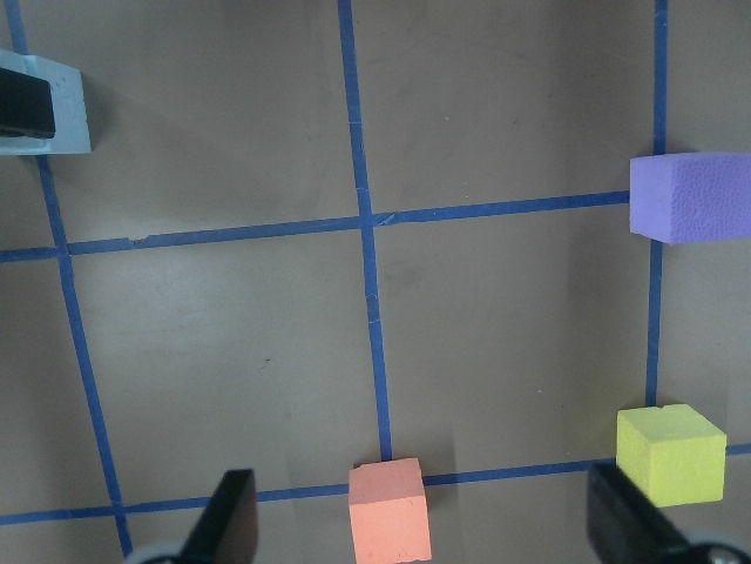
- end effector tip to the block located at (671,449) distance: 13.7 inches
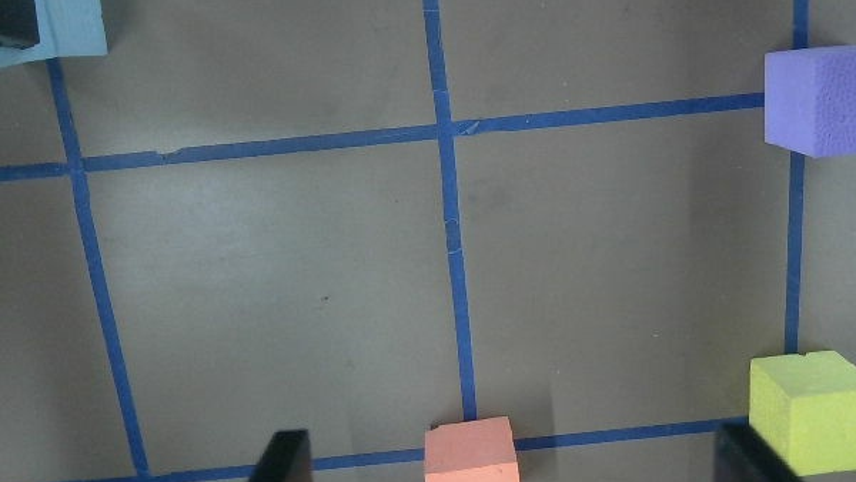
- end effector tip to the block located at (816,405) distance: 13.7 inches
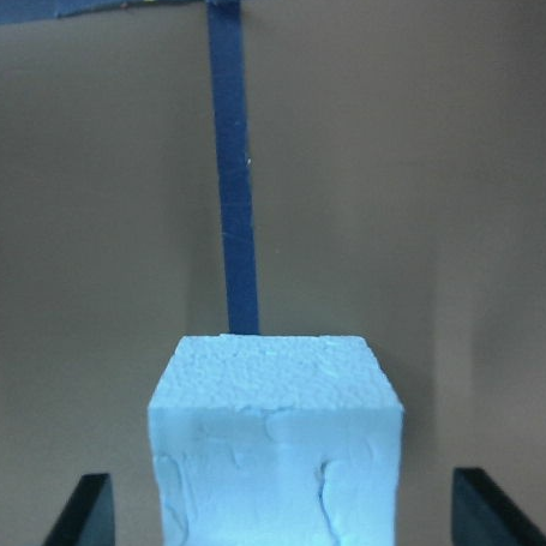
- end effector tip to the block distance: 1.7 inches
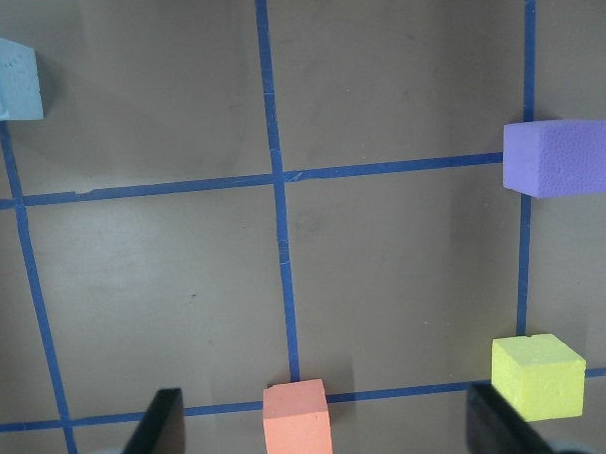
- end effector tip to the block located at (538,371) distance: 13.7 inches
